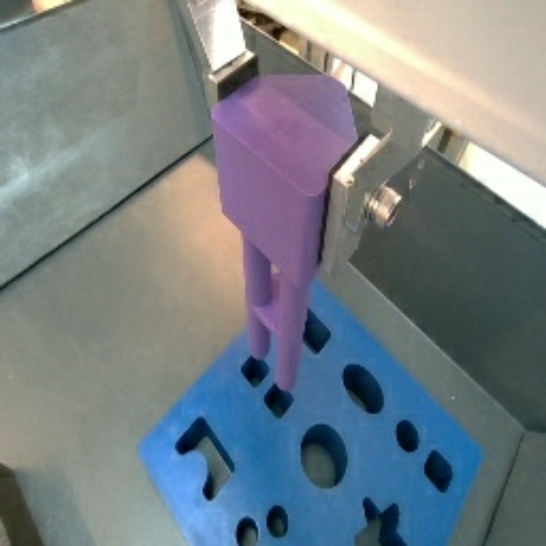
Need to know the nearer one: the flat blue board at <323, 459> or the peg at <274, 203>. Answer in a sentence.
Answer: That would be the peg.
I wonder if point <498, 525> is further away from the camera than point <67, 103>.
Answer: No
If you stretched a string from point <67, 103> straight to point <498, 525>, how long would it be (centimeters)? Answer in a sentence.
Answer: My estimate is 59.4 cm.
